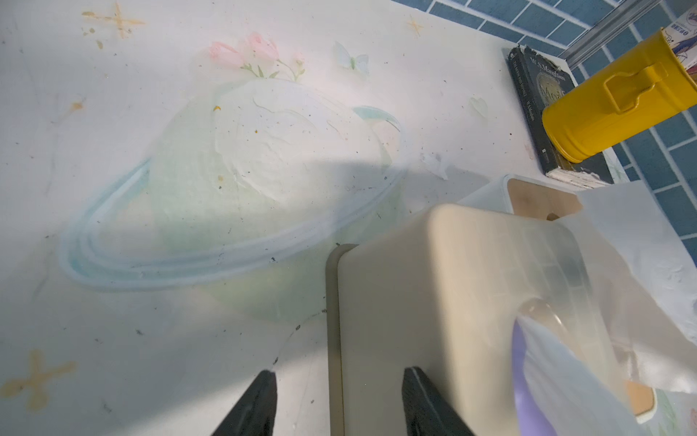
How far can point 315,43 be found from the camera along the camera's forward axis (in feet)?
0.811

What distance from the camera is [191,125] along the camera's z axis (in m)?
0.174

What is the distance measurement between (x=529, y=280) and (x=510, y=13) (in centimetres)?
52.3

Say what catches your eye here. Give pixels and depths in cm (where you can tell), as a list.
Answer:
- box [452,302]: 9.1 cm
- tissue [621,271]

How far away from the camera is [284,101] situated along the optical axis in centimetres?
21.2

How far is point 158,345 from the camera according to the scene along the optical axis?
0.435 ft

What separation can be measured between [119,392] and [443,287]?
0.531 ft

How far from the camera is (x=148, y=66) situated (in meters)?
0.175

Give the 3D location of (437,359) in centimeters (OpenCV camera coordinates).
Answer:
(3.5, 4.2, 8.7)

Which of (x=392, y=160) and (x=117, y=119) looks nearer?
(x=117, y=119)

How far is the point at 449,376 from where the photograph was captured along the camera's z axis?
83 mm

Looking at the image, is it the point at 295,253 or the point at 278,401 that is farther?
the point at 295,253

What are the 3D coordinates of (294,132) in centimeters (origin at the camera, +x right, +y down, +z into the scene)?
(-3.9, -8.0, 20.6)

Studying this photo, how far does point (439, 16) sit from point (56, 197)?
505 mm

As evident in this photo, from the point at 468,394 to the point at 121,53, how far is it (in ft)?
0.893

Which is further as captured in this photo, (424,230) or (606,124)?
(606,124)

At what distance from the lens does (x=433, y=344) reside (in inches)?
3.52

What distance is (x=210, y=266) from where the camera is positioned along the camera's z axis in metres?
0.153
